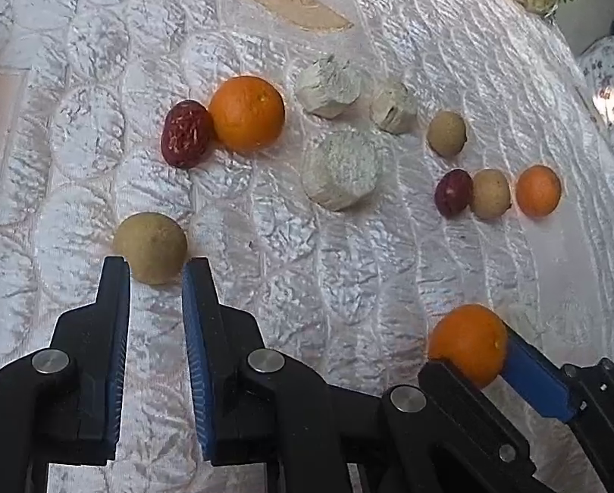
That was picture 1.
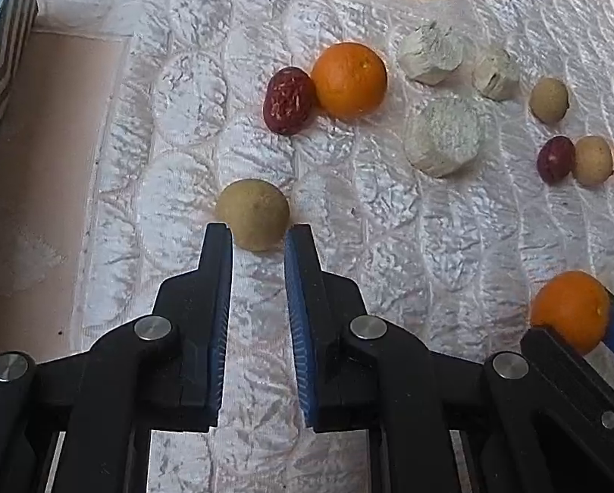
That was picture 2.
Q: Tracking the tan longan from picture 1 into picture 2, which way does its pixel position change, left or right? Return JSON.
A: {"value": "right"}
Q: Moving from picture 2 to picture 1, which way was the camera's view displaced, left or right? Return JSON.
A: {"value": "right"}
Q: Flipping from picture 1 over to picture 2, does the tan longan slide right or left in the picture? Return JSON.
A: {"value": "right"}
